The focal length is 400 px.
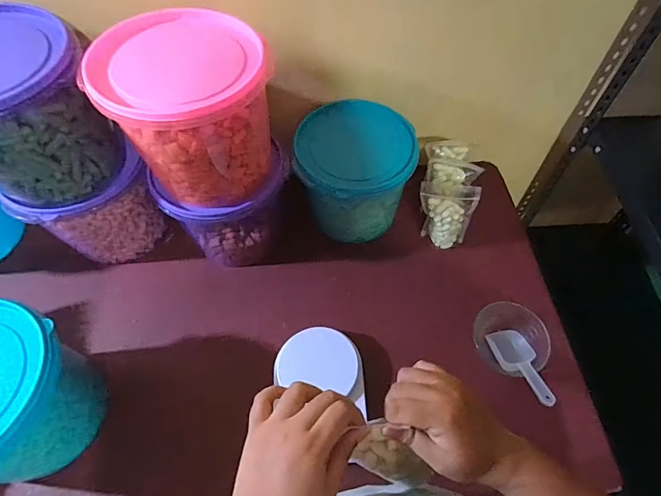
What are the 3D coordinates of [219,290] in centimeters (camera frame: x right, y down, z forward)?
(-22.7, 8.8, 84.9)

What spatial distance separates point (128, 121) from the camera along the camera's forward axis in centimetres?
47.6

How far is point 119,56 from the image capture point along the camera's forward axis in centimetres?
47.8

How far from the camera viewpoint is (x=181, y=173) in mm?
545

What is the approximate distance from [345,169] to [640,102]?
0.759 metres

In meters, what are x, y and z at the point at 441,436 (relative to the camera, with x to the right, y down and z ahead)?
(0.093, 0.156, 0.321)

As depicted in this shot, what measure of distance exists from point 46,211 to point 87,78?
243 millimetres

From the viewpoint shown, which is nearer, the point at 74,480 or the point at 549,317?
the point at 74,480

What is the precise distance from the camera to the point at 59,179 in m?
0.575

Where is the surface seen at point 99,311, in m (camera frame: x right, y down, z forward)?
(-0.391, 0.109, 0.716)

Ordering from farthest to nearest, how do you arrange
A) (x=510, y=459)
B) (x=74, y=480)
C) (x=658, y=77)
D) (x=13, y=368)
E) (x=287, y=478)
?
(x=658, y=77) → (x=74, y=480) → (x=13, y=368) → (x=510, y=459) → (x=287, y=478)

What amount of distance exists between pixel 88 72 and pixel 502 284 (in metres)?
0.693

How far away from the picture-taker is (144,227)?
2.398ft

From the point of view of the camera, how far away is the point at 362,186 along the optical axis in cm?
65.8

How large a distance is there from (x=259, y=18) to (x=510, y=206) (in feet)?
2.277

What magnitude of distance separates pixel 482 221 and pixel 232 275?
0.579 metres

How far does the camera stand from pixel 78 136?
554 millimetres

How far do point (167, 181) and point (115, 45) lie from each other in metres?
0.171

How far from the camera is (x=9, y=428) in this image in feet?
1.494

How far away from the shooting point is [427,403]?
0.327 meters

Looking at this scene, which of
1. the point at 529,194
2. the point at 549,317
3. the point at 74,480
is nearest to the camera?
the point at 74,480

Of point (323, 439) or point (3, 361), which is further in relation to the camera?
point (3, 361)

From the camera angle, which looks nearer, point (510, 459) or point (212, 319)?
point (510, 459)
